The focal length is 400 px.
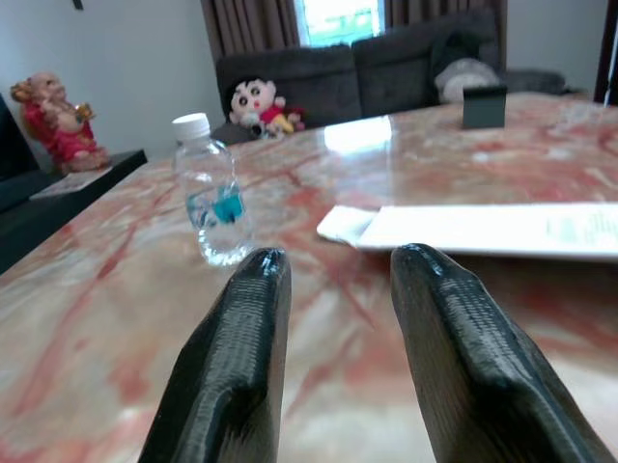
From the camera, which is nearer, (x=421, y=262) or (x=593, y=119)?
(x=421, y=262)

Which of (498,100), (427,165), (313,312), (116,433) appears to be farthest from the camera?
(498,100)

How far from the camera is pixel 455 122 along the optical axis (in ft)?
2.339

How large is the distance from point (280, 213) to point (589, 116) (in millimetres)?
519

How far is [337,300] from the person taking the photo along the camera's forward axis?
0.294 m

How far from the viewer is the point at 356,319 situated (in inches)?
10.69

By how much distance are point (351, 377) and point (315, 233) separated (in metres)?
0.195

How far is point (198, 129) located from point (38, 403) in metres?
0.226

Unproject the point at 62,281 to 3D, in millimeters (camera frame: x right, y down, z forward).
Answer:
(-264, 53, 413)

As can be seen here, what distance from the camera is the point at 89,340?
1.006ft

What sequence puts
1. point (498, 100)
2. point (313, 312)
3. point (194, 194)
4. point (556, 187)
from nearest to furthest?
point (313, 312) → point (194, 194) → point (556, 187) → point (498, 100)

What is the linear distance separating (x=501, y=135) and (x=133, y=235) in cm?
54.9

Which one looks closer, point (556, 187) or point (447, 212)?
point (447, 212)

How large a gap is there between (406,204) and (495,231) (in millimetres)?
158

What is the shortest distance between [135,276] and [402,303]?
35.7 cm

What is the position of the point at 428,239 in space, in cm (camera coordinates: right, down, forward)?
(8.4, 0.6, 28.4)

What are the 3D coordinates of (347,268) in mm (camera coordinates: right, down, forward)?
(30, 32, 333)

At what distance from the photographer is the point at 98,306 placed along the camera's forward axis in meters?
0.353

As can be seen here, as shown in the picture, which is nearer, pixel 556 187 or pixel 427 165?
pixel 556 187

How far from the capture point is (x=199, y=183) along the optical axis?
33.5 cm

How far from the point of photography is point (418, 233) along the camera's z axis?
0.296 metres

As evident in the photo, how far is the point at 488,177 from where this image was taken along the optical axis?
1.499 ft

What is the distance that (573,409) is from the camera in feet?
0.184
